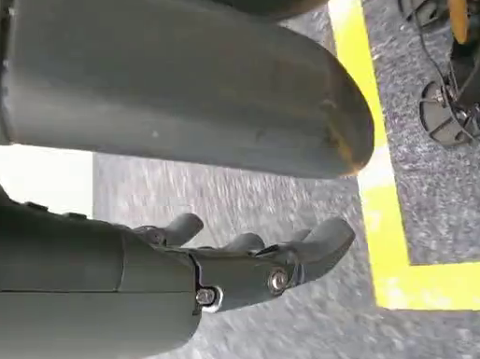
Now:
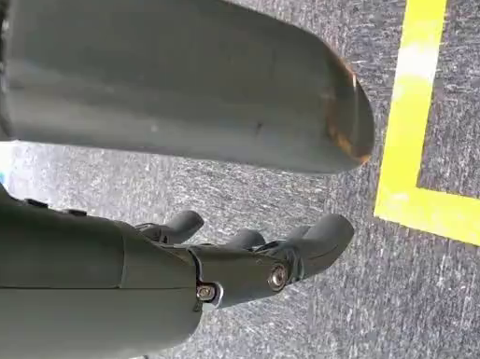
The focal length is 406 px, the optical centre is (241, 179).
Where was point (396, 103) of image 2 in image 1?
[365, 193]
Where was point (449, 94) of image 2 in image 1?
[409, 173]
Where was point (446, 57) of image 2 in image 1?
[395, 143]
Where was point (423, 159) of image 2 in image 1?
[407, 238]
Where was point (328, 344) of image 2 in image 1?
out of view
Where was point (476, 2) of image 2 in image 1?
[403, 94]
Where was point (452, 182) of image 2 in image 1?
[441, 252]
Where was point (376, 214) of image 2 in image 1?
[380, 304]
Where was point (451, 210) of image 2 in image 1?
[450, 280]
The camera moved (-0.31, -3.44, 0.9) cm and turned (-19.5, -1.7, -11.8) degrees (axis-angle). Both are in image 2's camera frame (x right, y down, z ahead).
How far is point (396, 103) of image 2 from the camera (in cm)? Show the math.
Match in image 1: (365, 193)
Lens distortion: small
Without the rotation = (365, 193) rotated by (19.5, 1.7, 11.8) degrees = (392, 80)
Shift in y = 80 - 103 = -23 px
Pixels from centre = 80 - 179 = -99 px
Depth = (focal length · move down - pixels from centre · move ahead) / shift = (406 · (-3.44) - (-99) · 0.9) / (-23) = (-1396.64 - (-89.1)) / (-23) = -1307.54 / (-23) = 56.8 cm
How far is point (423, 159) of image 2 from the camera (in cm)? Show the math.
Match in image 1: (407, 238)
Lens distortion: small
Without the rotation = (407, 238) rotated by (19.5, 1.7, 11.8) degrees = (419, 134)
Shift in y = 134 - 159 = -25 px
Pixels from centre = 134 - 179 = -45 px
Depth = (focal length · move down - pixels from centre · move ahead) / shift = (406 · (-3.44) - (-45) · 0.9) / (-25) = (-1396.64 - (-40.5)) / (-25) = -1356.14 / (-25) = 54.2 cm
